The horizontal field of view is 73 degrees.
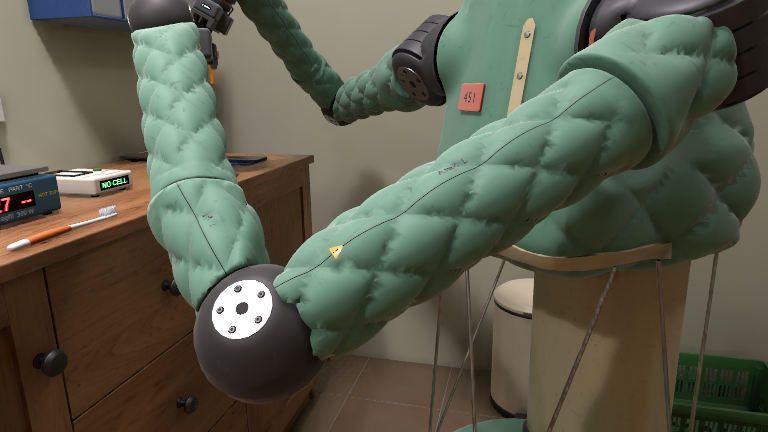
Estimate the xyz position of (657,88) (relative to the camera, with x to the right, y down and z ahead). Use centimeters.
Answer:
(24.1, -11.3, 45.9)

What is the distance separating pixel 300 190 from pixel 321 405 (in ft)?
2.26

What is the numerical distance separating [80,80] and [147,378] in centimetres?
80.9

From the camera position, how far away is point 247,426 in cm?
120.6

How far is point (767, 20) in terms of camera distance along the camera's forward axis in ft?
1.62

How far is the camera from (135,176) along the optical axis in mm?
1168

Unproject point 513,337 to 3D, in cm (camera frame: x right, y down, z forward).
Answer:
(36.8, 34.6, 148.0)

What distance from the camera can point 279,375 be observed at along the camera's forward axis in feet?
1.33

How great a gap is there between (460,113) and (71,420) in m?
0.71

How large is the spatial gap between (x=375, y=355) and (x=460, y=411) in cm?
42.1

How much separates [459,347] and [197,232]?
1.49 metres

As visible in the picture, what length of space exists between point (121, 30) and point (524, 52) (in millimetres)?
1150

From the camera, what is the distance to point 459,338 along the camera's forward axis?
1806 mm

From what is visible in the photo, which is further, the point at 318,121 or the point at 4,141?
the point at 318,121

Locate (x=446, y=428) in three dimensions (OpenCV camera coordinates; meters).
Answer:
(0.182, 0.618, 1.514)

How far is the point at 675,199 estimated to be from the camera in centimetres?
70.2

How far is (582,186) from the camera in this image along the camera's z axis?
0.48 m

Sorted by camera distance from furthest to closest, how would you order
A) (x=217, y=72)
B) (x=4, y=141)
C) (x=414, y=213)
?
(x=217, y=72) → (x=4, y=141) → (x=414, y=213)

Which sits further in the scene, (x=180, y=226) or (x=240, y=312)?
(x=180, y=226)

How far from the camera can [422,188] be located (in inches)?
17.50

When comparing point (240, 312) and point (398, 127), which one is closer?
point (240, 312)

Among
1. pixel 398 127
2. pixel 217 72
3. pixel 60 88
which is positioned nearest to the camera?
pixel 60 88

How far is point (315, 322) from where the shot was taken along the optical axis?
0.41 metres
